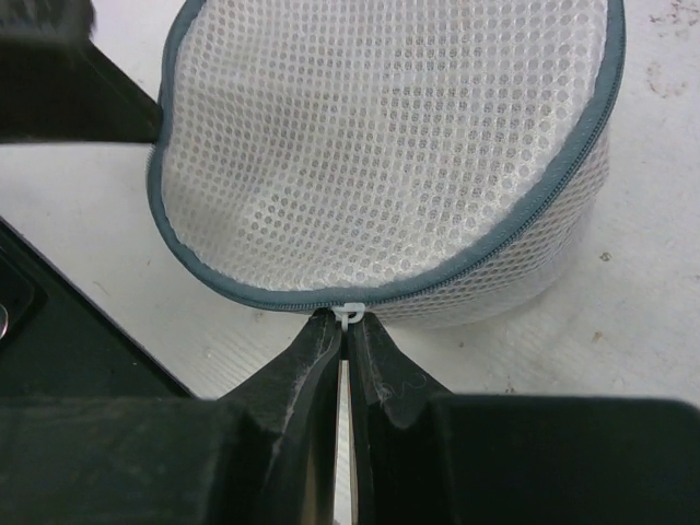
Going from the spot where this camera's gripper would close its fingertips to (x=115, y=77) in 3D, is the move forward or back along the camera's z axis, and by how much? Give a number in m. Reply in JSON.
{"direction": "forward", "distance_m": 0.020}

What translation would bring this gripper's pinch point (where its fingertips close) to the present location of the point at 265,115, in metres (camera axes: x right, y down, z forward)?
(-0.028, -0.070, 0.019)

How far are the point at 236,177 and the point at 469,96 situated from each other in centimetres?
8.1

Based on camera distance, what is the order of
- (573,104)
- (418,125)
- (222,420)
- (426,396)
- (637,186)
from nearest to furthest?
(222,420)
(426,396)
(573,104)
(418,125)
(637,186)

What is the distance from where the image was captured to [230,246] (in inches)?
6.07

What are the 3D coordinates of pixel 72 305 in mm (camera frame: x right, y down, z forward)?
(-183, 28, 312)

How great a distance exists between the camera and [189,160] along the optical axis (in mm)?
170

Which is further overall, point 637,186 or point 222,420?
point 637,186

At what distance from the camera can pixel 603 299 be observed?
0.798 feet

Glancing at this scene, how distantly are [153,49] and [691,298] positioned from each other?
388 mm

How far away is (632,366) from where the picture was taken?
232 millimetres

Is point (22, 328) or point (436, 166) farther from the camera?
point (22, 328)

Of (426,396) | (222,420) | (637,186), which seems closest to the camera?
(222,420)

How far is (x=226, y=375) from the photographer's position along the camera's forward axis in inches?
10.91

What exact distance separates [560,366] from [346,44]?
184 millimetres

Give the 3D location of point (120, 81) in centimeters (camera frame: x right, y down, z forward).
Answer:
(-8.2, -6.5, 17.0)

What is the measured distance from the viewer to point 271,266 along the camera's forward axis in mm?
144

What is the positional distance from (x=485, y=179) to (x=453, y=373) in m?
0.147

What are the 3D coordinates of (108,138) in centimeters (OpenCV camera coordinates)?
(-8.7, -4.5, 17.1)

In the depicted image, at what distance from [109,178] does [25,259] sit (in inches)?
3.17

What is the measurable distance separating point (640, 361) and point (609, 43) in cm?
17.1

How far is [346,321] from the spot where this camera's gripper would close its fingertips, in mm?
22

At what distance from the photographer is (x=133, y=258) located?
0.312 meters

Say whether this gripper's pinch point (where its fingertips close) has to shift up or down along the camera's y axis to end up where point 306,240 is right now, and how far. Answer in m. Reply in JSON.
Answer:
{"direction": "up", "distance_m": 0.025}

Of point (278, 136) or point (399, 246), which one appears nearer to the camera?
point (399, 246)

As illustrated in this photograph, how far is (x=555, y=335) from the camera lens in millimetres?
244

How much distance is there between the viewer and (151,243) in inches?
12.31
